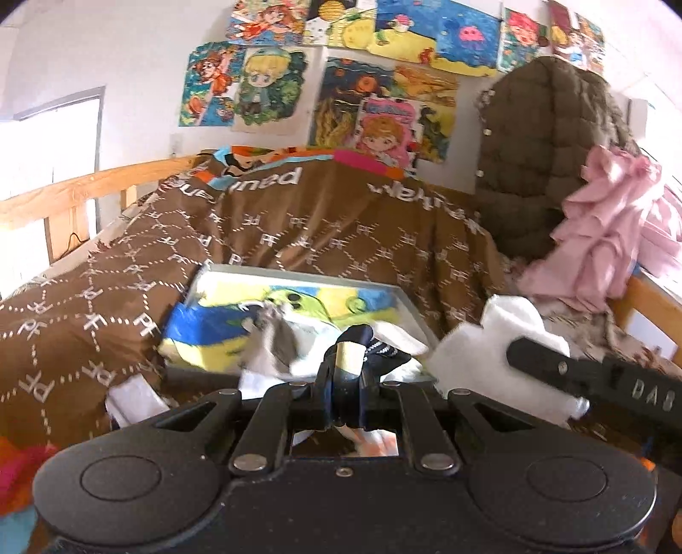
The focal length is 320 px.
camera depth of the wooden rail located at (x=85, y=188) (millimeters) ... 451
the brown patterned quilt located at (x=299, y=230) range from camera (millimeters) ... 641
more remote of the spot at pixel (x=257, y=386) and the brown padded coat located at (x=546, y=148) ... brown padded coat located at (x=546, y=148)
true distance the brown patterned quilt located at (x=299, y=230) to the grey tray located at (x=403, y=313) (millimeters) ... 269
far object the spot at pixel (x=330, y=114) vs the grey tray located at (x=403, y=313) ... spot at pixel (x=330, y=114)
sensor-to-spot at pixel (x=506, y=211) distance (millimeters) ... 800
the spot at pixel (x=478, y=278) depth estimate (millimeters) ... 668
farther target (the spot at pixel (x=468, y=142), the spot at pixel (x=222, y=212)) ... spot at pixel (x=468, y=142)
